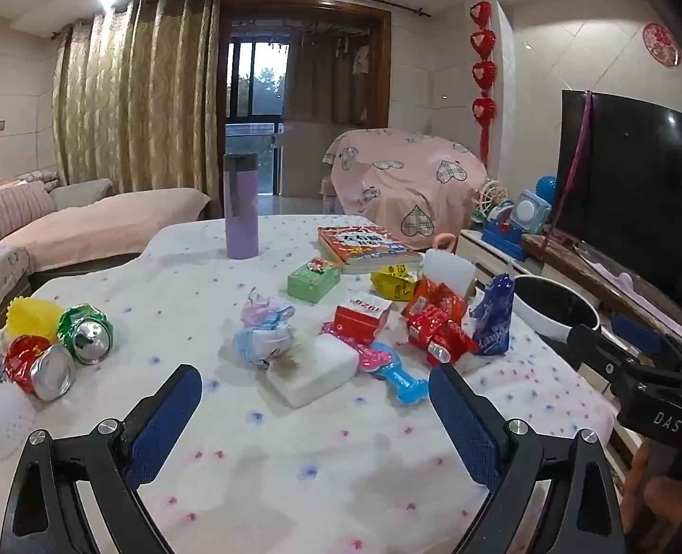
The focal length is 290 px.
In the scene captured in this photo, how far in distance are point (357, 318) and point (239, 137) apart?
379.0 centimetres

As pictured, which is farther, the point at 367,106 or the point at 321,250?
the point at 367,106

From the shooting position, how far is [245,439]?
20.3 centimetres

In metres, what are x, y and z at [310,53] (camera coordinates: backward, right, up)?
(-2.719, -0.279, 2.665)

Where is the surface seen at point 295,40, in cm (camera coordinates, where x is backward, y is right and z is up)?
(-248.2, -43.3, 269.9)

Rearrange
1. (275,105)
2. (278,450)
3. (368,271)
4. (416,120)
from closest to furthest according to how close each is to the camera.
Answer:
1. (278,450)
2. (368,271)
3. (416,120)
4. (275,105)

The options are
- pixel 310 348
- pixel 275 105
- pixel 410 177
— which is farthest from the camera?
pixel 275 105

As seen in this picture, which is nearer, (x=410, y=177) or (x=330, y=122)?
(x=410, y=177)

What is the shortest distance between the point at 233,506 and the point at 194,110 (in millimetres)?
2382

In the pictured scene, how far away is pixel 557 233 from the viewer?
114.4cm

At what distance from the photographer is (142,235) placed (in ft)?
3.86

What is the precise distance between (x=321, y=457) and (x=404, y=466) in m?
0.07

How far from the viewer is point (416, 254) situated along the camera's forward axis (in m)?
0.55

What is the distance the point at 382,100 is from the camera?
7.221 feet

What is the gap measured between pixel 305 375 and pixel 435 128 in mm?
2627

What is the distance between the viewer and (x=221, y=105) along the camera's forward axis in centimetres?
195.3

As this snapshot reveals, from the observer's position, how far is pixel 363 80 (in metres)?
2.69

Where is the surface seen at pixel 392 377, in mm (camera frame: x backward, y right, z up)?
(-279, 53, -100)

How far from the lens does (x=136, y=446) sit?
0.05 metres

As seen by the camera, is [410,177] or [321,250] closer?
[321,250]

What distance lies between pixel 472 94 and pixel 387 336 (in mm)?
2161

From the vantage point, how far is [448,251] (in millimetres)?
1723

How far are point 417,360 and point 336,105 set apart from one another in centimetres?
375.2
